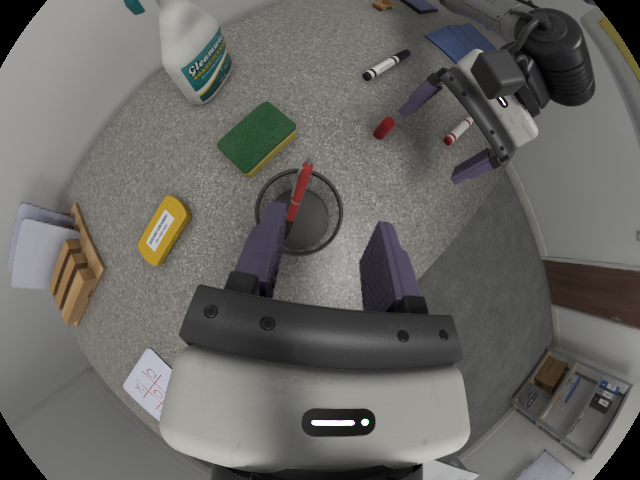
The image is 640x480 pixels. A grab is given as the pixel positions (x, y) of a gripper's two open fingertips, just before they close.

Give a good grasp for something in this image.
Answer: [[370, 122], [391, 139]]

